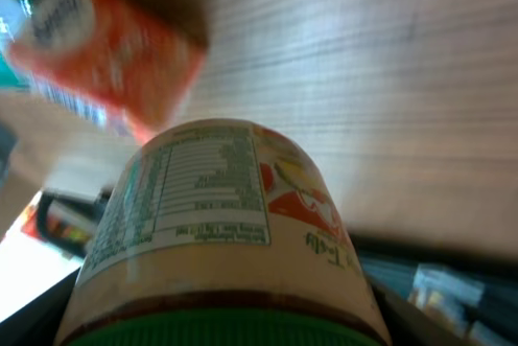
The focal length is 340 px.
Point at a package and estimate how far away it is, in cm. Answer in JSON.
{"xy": [92, 44], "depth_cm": 14.5}
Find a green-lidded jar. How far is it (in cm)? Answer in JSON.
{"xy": [221, 267], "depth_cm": 6.0}
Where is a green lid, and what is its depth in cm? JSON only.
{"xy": [196, 326], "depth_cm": 5.3}
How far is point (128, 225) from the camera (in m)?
0.074
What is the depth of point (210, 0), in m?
0.140
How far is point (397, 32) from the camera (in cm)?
11.8
